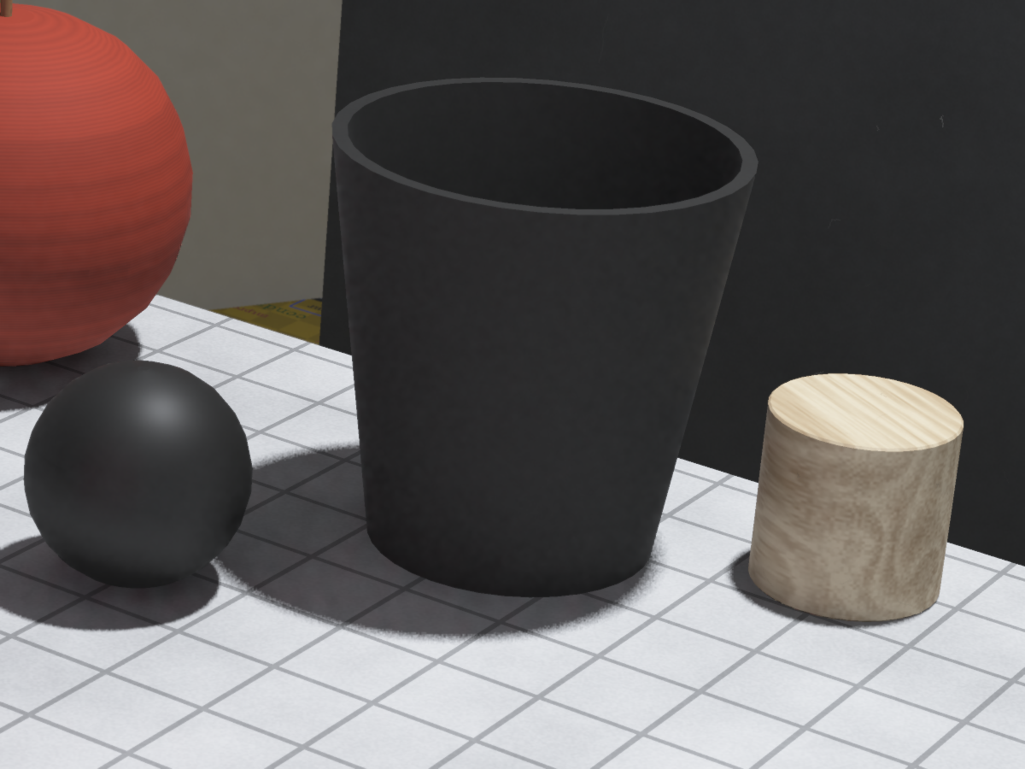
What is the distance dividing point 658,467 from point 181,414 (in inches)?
3.73

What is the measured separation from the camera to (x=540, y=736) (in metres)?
0.614

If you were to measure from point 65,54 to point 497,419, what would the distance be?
0.140 metres

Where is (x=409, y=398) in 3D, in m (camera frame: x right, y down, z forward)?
(-0.019, 0.003, 0.653)

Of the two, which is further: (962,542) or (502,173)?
(962,542)

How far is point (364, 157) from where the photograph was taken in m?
0.644

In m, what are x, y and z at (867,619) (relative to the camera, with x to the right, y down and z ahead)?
(0.068, 0.045, 0.668)

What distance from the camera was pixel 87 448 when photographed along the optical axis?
633 millimetres

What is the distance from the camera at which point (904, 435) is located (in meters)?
0.662

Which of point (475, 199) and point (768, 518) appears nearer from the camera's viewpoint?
point (475, 199)

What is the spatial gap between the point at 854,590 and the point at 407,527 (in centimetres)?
8.7

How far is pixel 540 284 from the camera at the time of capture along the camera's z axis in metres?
0.632

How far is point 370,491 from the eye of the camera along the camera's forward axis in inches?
26.67

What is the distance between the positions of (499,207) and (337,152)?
42 millimetres

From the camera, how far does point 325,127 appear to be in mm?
3325

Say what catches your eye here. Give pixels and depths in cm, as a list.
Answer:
- ball (137,473): 63.1 cm

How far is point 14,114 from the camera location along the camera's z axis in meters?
0.710

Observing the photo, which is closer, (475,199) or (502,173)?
(475,199)
